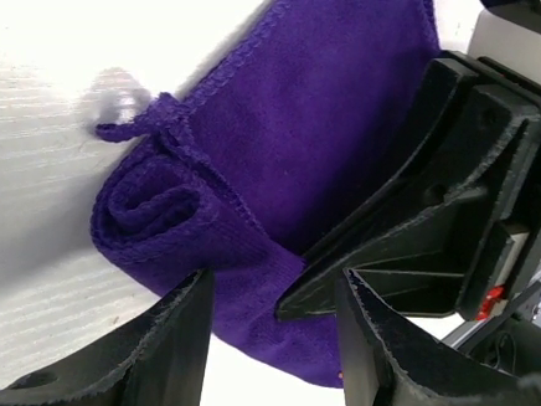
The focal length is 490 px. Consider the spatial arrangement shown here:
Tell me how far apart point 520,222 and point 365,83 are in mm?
86

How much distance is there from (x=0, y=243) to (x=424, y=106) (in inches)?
6.08

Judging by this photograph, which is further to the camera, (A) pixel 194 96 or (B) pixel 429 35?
(B) pixel 429 35

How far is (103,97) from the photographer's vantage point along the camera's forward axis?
14.5 centimetres

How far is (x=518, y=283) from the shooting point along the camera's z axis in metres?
0.193

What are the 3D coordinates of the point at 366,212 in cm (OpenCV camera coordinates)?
(3.9, 0.4, 19.4)

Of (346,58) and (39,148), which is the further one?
(346,58)

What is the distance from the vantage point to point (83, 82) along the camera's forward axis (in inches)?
5.49

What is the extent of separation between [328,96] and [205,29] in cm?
6.3

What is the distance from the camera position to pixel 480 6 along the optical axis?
259 mm

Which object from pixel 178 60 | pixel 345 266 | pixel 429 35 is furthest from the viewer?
pixel 429 35

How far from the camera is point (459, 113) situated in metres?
0.181

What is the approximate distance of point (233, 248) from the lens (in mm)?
170

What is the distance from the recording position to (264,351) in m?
0.218

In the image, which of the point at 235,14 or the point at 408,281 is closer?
the point at 235,14

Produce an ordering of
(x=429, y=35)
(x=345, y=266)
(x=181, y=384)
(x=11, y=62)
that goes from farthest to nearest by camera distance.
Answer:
(x=429, y=35)
(x=345, y=266)
(x=11, y=62)
(x=181, y=384)

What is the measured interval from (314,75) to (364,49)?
0.028 metres

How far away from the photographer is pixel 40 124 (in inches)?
5.37

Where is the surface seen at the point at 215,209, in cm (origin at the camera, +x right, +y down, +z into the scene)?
(-1.7, 0.2, 15.4)

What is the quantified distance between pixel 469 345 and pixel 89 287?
0.410 meters

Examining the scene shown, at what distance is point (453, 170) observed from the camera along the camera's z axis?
17.2 centimetres

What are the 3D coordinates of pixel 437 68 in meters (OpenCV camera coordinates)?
(0.066, -0.053, 0.185)

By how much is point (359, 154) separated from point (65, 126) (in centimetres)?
12.9
